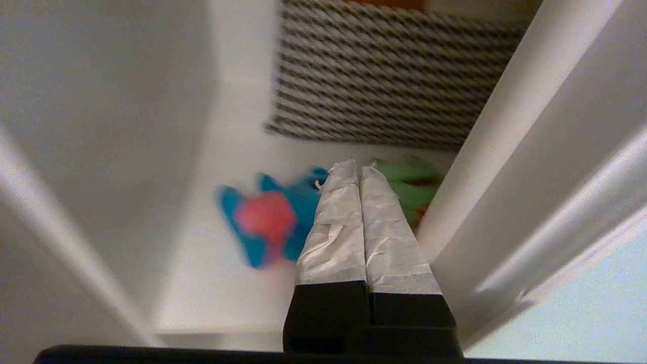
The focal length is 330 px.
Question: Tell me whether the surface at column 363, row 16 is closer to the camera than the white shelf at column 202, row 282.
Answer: nope

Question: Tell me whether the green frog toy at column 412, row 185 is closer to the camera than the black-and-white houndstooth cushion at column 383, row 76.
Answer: yep

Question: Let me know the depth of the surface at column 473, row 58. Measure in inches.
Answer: 22.5 in

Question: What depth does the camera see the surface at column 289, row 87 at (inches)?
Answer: 23.6 in

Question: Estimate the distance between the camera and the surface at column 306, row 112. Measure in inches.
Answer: 24.1 in

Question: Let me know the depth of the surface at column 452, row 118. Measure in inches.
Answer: 24.8 in

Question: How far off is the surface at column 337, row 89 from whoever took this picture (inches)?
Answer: 23.4 in

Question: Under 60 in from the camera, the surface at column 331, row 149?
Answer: yep

